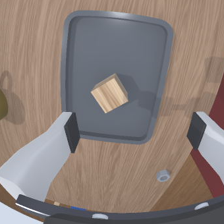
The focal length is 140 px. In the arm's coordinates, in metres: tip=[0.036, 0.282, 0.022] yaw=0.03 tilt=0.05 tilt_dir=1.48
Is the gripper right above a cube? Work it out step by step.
Cube: pixel (110, 93)
Where the gripper would land: (129, 88)
Offset right in the image: about -0.024 m
Offset up in the image: about 0.003 m
Image right, in the arm's axes = (cos(yaw), sin(yaw)) = (cos(0.03), sin(0.03)) = (1.000, 0.030)
Image up, in the arm's axes = (-sin(yaw), cos(yaw)) = (-0.030, 1.000)
Move = offset right * image right + offset up * image up = -0.024 * (1.000, 0.030) + 0.003 * (-0.030, 1.000) = (-0.024, 0.002) m
Goal = tip + move = (0.036, 0.282) + (-0.024, 0.002) = (0.012, 0.284) m
Distance to move = sqrt((-0.024)^2 + 0.002^2) = 0.024 m
Lined up (within 0.02 m)? 0.024 >= 0.02, so no
